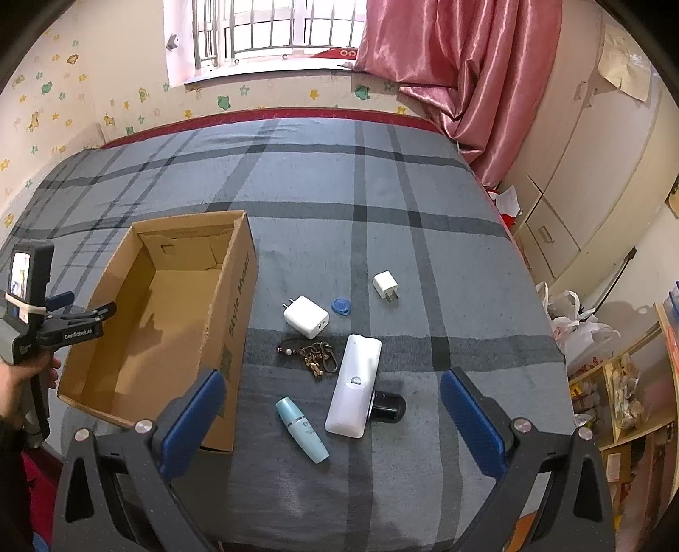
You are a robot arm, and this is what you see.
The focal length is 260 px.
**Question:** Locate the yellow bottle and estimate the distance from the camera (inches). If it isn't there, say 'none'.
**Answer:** none

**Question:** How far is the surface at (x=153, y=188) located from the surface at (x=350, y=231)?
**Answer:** 23.4 inches

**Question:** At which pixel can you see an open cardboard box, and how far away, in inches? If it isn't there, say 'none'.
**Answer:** (x=238, y=306), 12.3 inches

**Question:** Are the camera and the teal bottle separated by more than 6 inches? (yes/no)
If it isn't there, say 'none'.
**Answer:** Yes

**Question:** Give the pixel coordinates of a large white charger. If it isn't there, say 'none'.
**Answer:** (x=307, y=316)

